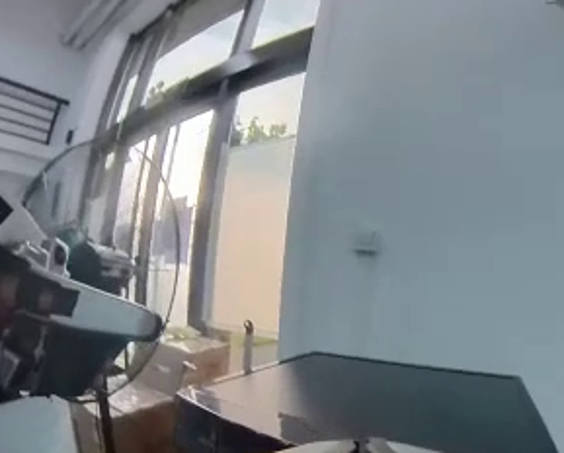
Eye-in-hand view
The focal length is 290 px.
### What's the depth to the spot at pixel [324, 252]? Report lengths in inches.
About 47.8 inches.

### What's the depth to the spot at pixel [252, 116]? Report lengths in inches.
About 86.6 inches.

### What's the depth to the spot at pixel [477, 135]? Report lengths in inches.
About 37.5 inches.

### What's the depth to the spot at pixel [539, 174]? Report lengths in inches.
About 31.1 inches.

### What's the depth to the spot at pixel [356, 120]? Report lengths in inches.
About 50.1 inches.

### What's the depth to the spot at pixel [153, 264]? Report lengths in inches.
About 99.5 inches.

